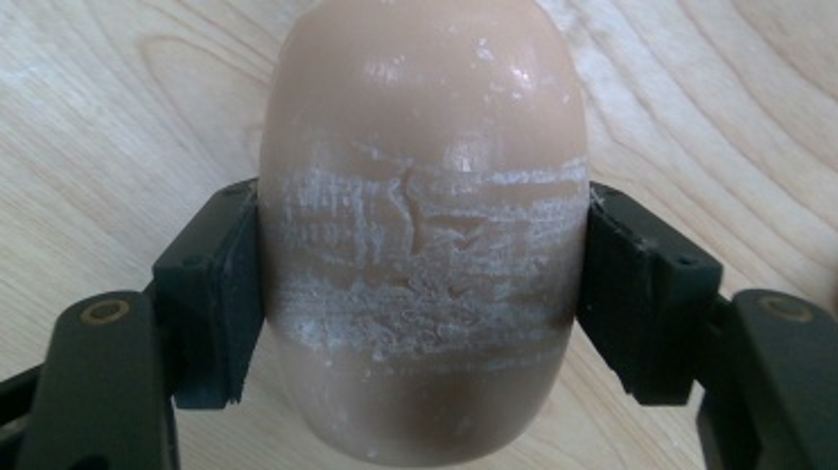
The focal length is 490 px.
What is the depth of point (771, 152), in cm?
12.6
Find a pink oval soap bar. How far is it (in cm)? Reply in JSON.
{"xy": [423, 172], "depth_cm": 6.4}
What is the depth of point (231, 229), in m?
0.07
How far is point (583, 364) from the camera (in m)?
0.15
